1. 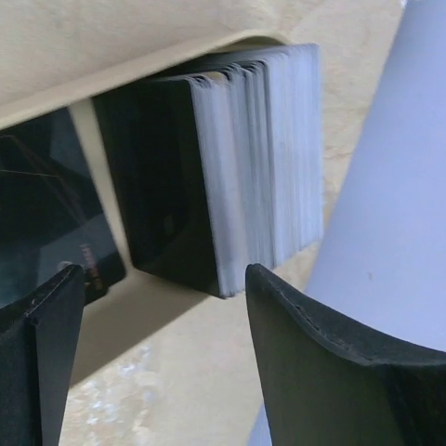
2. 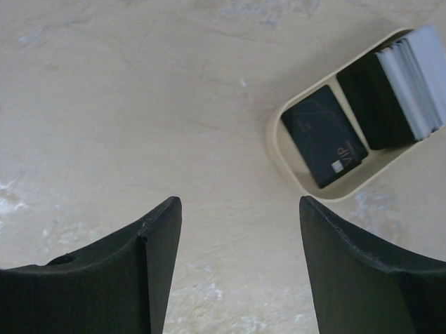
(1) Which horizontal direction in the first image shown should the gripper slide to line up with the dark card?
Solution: left
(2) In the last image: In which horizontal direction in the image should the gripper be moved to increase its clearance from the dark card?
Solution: left
